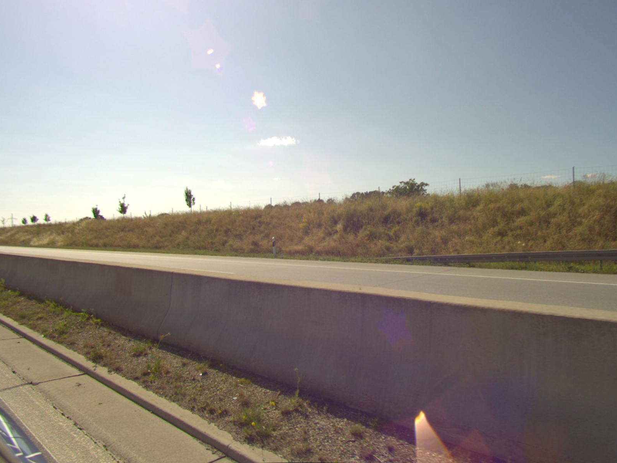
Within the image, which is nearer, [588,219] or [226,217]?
[588,219]

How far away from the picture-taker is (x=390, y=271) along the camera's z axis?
12770 millimetres

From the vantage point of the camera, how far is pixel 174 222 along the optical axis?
40.2 metres

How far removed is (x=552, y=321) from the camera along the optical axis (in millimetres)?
2264

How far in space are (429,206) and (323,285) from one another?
15.1 m

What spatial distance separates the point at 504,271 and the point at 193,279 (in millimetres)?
9646

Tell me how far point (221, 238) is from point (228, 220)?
3.90 meters

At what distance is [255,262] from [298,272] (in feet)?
17.8

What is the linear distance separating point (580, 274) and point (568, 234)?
19.6ft

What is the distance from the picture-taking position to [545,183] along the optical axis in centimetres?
2176

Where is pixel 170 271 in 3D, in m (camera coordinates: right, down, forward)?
(-4.83, 1.36, 13.44)

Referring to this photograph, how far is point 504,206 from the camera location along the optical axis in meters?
19.5

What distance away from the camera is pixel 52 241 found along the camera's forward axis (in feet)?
183

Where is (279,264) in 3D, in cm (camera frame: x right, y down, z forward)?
(-126, 138, 1660)

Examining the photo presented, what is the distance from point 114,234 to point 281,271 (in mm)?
40799

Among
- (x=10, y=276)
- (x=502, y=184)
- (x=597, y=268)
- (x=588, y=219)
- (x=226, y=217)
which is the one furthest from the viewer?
(x=226, y=217)

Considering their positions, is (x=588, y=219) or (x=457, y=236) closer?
(x=588, y=219)

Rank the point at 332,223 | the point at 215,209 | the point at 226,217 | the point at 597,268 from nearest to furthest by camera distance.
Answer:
the point at 597,268 → the point at 332,223 → the point at 226,217 → the point at 215,209

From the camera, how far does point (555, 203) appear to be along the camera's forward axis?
17891 mm

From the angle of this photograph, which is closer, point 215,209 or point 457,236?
point 457,236

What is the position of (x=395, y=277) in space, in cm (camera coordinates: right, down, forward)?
(244, 127, 1076)

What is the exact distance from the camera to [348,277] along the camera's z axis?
36.0 ft

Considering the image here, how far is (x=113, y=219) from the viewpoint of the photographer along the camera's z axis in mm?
54150
